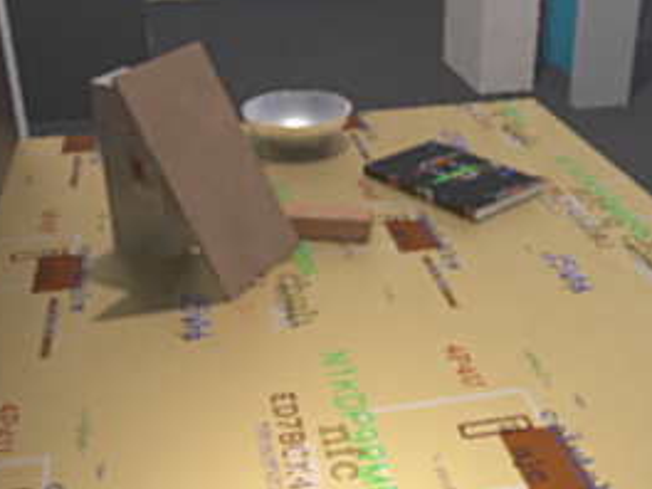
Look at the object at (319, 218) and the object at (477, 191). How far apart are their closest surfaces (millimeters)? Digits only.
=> 92
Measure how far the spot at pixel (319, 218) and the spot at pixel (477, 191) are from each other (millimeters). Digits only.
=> 210
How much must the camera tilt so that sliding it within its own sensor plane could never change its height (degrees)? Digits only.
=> 62
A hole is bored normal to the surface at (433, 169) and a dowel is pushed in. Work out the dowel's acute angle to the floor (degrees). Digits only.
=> 90
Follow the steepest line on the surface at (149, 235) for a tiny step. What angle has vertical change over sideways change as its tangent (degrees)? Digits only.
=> 90
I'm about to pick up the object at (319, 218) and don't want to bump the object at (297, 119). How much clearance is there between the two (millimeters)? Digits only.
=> 187
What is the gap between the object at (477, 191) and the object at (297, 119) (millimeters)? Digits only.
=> 86
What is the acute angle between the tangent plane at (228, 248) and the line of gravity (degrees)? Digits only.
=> 28
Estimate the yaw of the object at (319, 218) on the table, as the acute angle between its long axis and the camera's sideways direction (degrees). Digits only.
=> 9
